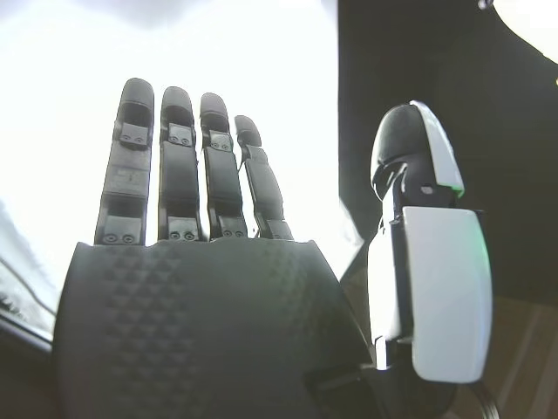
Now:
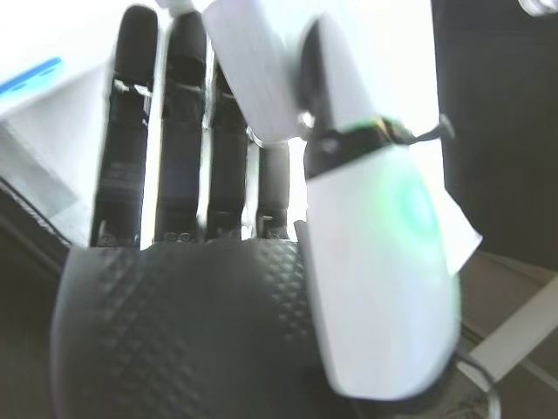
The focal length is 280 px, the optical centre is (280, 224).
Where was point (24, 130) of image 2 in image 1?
out of view
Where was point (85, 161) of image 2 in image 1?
out of view
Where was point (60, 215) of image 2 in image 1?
out of view
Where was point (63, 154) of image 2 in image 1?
out of view
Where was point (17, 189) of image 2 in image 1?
out of view
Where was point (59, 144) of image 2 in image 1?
out of view
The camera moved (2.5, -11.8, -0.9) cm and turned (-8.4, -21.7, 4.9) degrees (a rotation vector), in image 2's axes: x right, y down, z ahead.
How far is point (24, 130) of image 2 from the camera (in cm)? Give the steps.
Match in image 1: out of view, so can't triangulate
Estimated depth ≈ 27.2 cm
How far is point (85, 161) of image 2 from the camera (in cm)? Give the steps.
Match in image 1: out of view, so can't triangulate
Estimated depth ≈ 32.4 cm
